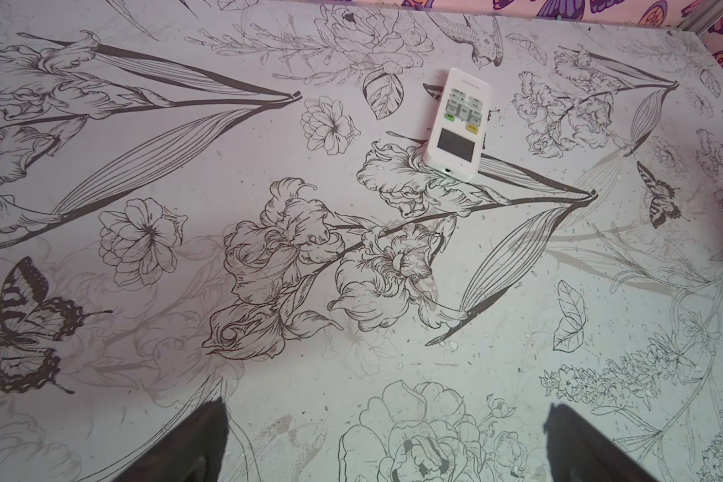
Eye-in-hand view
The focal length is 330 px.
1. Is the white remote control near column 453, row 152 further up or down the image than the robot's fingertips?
Up
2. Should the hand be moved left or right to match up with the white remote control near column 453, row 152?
right
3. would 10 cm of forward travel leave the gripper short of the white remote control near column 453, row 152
Yes
